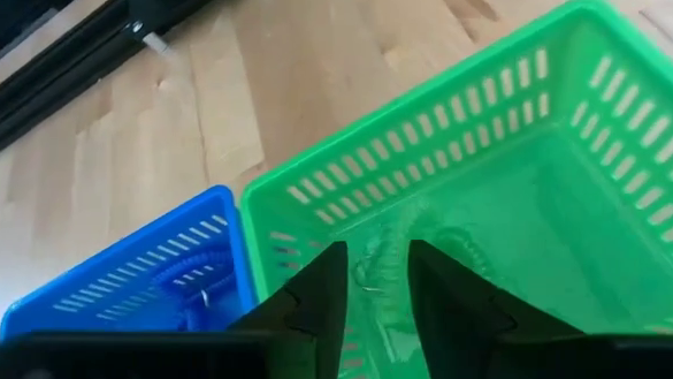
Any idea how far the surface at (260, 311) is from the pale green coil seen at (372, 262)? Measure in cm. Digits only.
11.8
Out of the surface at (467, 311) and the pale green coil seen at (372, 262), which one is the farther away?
pale green coil seen at (372, 262)
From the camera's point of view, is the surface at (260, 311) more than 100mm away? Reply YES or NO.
NO.
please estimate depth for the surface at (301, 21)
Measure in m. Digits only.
0.270
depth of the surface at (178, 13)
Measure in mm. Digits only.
318
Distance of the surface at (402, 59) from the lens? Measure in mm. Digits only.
219
